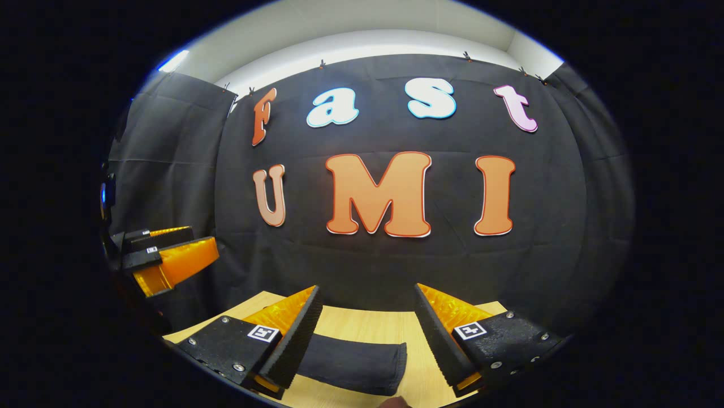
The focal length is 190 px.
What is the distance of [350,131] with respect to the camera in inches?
24.87

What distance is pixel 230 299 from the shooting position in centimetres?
81.4

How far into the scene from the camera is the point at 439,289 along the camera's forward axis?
1.920ft

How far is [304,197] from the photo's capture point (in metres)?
0.698

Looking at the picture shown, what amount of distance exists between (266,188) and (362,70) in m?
0.774

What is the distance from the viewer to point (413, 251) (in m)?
0.594

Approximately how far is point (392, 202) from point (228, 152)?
0.994m

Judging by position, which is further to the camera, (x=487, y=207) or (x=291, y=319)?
(x=487, y=207)

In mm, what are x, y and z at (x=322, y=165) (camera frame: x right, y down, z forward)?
(-154, -185, 667)

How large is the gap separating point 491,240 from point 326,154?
70.7 cm

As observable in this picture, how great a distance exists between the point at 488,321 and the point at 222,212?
1192mm

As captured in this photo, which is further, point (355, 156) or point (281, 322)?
point (355, 156)

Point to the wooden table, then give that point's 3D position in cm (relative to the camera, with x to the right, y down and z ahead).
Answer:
[408, 329], at (16.1, 49.1, 50.7)

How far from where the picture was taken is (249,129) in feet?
2.578

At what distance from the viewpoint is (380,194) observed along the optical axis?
1.988 feet

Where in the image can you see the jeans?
[353, 362]

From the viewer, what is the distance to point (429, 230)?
57.3 cm

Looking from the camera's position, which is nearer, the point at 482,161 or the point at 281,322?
the point at 281,322

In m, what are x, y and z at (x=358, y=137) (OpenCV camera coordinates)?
(-0.016, -0.296, 0.625)
